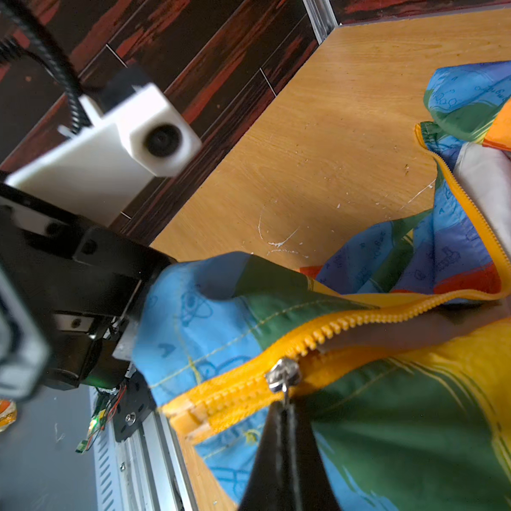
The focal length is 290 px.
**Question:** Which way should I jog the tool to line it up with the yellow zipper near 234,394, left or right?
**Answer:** left

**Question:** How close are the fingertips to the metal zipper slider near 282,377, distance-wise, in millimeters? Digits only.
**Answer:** 17

